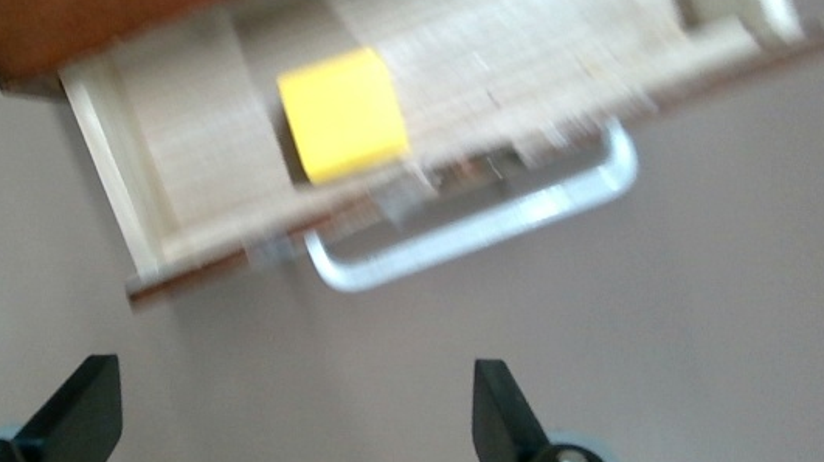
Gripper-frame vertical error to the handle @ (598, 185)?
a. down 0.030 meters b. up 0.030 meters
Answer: b. up 0.030 meters
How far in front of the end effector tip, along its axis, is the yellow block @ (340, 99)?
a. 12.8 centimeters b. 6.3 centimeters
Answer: a. 12.8 centimeters
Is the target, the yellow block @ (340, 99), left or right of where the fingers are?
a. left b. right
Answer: b. right
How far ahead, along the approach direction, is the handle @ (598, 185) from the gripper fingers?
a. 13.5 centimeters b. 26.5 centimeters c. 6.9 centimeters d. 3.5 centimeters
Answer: a. 13.5 centimeters
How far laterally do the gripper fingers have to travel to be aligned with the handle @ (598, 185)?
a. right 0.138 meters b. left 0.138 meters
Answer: a. right 0.138 meters
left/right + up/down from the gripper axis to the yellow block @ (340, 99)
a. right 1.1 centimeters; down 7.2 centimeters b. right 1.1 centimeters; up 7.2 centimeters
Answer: b. right 1.1 centimeters; up 7.2 centimeters
